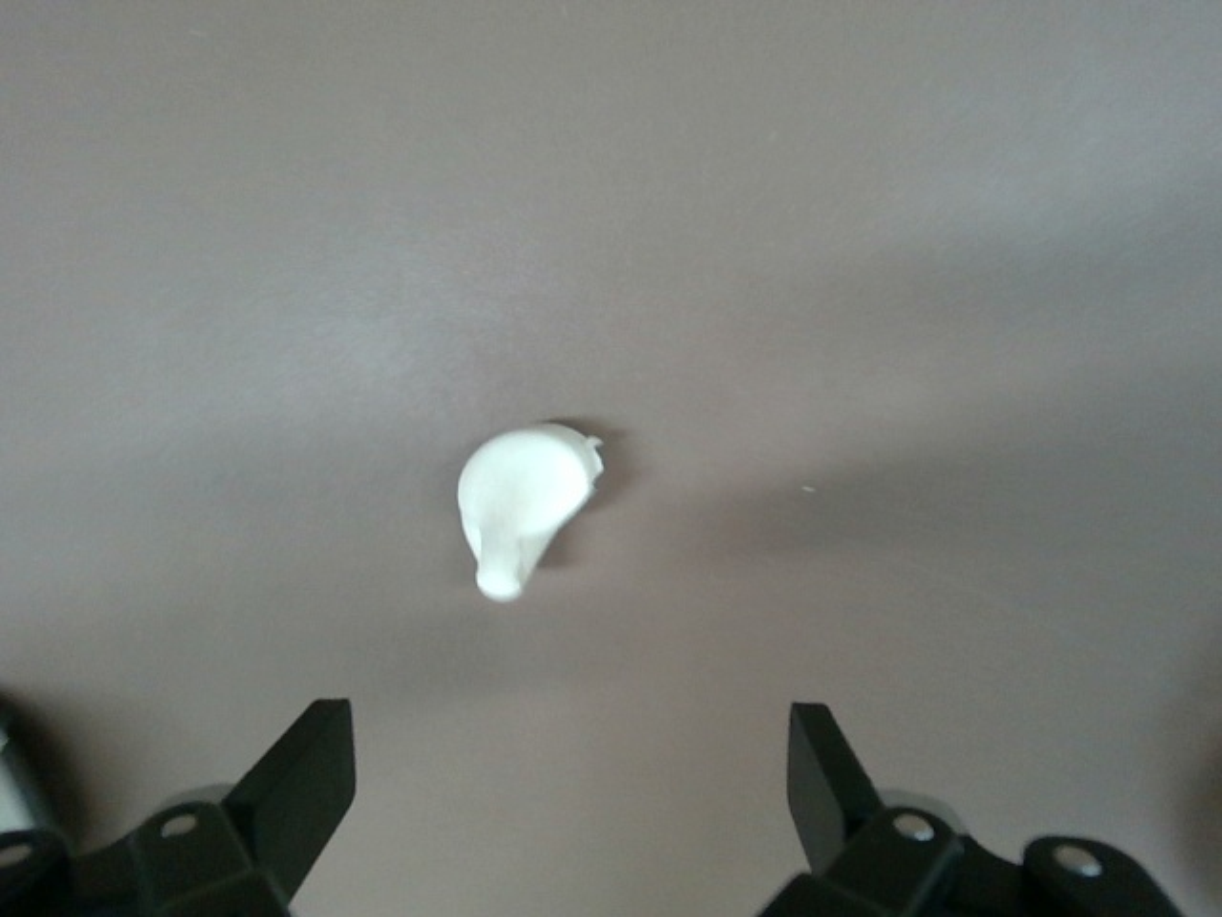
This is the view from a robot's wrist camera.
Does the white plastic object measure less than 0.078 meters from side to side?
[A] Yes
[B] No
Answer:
A
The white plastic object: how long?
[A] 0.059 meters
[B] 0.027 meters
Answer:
A
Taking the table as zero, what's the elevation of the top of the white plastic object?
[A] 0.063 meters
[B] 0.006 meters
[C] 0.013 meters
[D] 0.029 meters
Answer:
D
